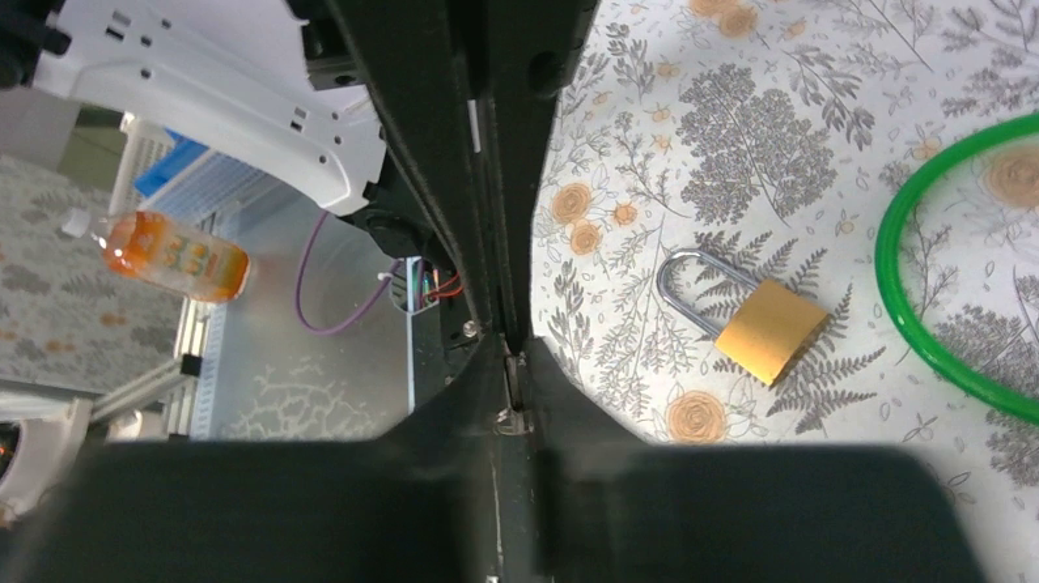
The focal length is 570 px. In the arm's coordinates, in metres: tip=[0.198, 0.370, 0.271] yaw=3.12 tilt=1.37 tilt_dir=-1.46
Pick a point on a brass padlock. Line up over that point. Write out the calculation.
Brass padlock: at (771, 332)
Where the gripper would land: (751, 463)
Error right in the image ~ 0.029 m
Error up in the image ~ 0.074 m
Image right, in the arm's axes = (cos(yaw), sin(yaw)) = (cos(3.12), sin(3.12)) = (-1.000, 0.022)
Image up, in the arm's axes = (-sin(yaw), cos(yaw)) = (-0.022, -1.000)
Move = error right * image right + error up * image up = 0.029 * (-1.000, 0.022) + 0.074 * (-0.022, -1.000) = (-0.031, -0.073) m
Target = tip + move = (0.198, 0.370) + (-0.031, -0.073) = (0.167, 0.297) m
Distance to move = sqrt((-0.031)**2 + (-0.073)**2) = 0.079 m
Already lined up (within 0.02 m)? 0.079 >= 0.02, so no
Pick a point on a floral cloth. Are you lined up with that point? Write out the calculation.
Floral cloth: at (742, 127)
Where the gripper would land: (751, 463)
Error right in the image ~ 0.039 m
Error up in the image ~ 0.243 m
Image right, in the arm's axes = (cos(yaw), sin(yaw)) = (cos(3.12), sin(3.12)) = (-1.000, 0.022)
Image up, in the arm's axes = (-sin(yaw), cos(yaw)) = (-0.022, -1.000)
Move = error right * image right + error up * image up = 0.039 * (-1.000, 0.022) + 0.243 * (-0.022, -1.000) = (-0.044, -0.242) m
Target = tip + move = (0.198, 0.370) + (-0.044, -0.242) = (0.154, 0.128) m
Distance to move = sqrt((-0.044)**2 + (-0.242)**2) = 0.246 m
Lined up (within 0.02 m)? 0.246 >= 0.02, so no
